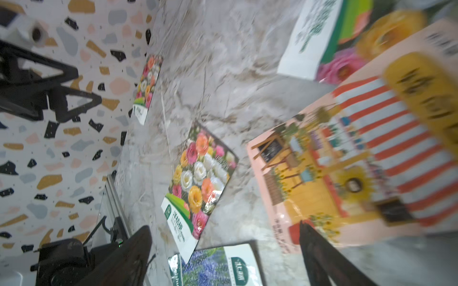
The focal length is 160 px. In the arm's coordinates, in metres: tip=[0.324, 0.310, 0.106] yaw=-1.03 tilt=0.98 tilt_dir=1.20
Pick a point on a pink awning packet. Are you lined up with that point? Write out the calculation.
Pink awning packet: pixel (347, 161)
Where the gripper would land if lowered vertically: (284, 215)
Offset right in the picture ≈ 0.055 m
Offset up in the picture ≈ 0.044 m
Picture right, in the arm's axes = (cos(yaw), sin(yaw)) = (cos(-1.03), sin(-1.03)) = (0.515, -0.857)
Picture up, in the arm's axes = (-sin(yaw), cos(yaw)) = (0.857, 0.515)
Move = offset right · picture right + offset up · picture up = 0.055 · (0.515, -0.857) + 0.044 · (0.857, 0.515) = (0.066, -0.024) m
Goal = tip + move = (0.324, 0.310) + (0.066, -0.024) = (0.390, 0.286) m
Distance to move = √(0.066² + (-0.024)²) = 0.070 m
Lined up (within 0.02 m)? 0.070 ≥ 0.02, so no
